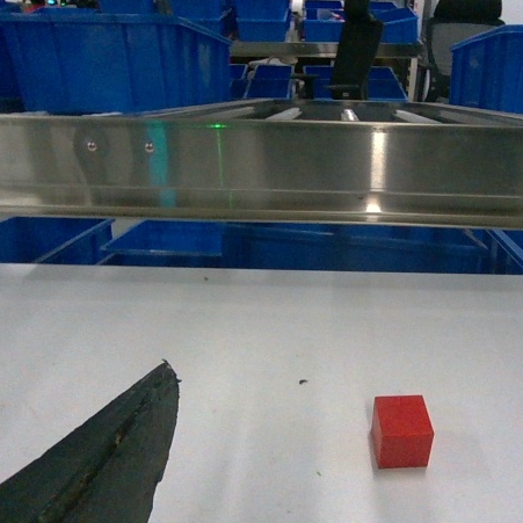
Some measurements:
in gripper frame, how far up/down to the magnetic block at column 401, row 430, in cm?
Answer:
The up/down move of the end effector in its own frame that lines it up with the magnetic block at column 401, row 430 is 17.1 centimetres down.
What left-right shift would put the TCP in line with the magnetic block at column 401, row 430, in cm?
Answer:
3.5 centimetres to the right to line up with the magnetic block at column 401, row 430.
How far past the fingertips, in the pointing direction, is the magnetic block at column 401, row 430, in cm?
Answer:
Something like 13.9 centimetres.
